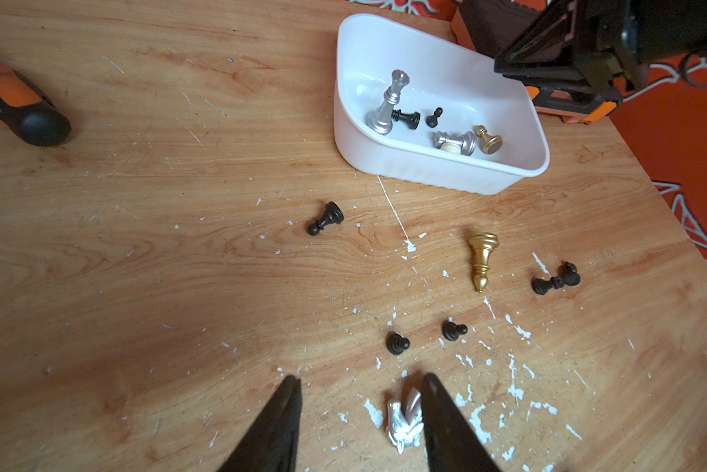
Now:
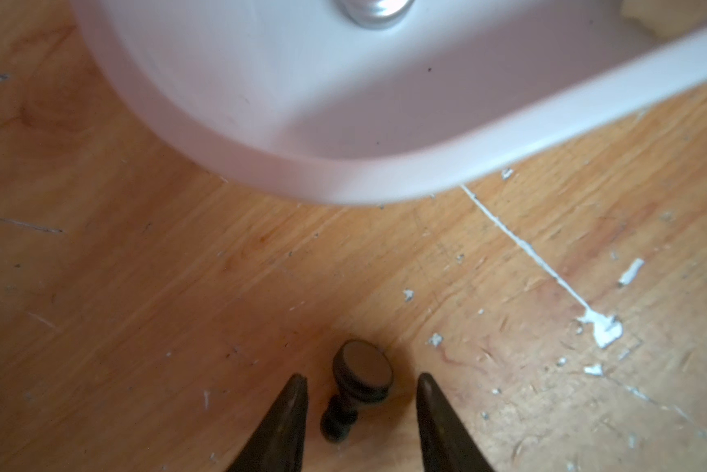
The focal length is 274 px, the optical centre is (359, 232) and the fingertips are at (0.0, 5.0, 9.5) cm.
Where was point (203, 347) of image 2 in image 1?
[267, 184]
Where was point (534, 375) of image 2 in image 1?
[386, 250]
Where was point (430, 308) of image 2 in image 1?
[359, 215]
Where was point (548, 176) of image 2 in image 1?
[408, 198]
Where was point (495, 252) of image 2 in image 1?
[386, 209]
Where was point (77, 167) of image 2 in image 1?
[247, 102]
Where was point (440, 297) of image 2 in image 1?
[364, 213]
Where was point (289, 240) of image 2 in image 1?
[320, 170]
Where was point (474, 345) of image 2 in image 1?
[370, 232]
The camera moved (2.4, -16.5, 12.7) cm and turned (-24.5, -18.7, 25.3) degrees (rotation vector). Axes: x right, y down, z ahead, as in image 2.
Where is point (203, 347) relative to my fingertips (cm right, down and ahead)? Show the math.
In image 1: (267, 184)
Lens distortion: small
Corrected for the turn = (267, 184) rotated by (24.5, 18.7, -25.3) degrees = (312, 88)
Parallax in y = 88 - 347 = -259 px
Pixels from centre = 88 - 232 = -144 px
Depth = (focal length · move down - pixels from centre · move ahead) / parallax = (274 · (-16.5) - (-144) · 12.7) / (-259) = (-4521 - (-1828.8)) / (-259) = -2692.2 / (-259) = 10.4 cm
Right of the camera ≈ -6.0 cm
Down from the camera ≈ 4.1 cm
Offset = (right, down, depth) - fingertips = (-6.0, 4.1, 10.4) - (0.0, 5.0, 9.5) = (-6.0, -0.9, 0.9) cm
Between the fingers? no
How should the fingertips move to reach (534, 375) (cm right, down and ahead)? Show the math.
In image 1: (386, 250)
Lens distortion: small
Corrected for the turn = (386, 250) rotated by (24.5, 18.7, -25.3) degrees = (465, 88)
Parallax in y = 88 - 375 = -287 px
Pixels from centre = 88 - 232 = -144 px
Depth = (focal length · move down - pixels from centre · move ahead) / parallax = (274 · (-16.5) - (-144) · 12.7) / (-287) = (-4521 - (-1828.8)) / (-287) = -2692.2 / (-287) = 9.4 cm
Right of the camera ≈ 6.0 cm
Down from the camera ≈ 4.6 cm
Offset = (right, down, depth) - fingertips = (6.0, 4.6, 9.4) - (0.0, 5.0, 9.5) = (6.0, -0.4, -0.1) cm
Between the fingers? no
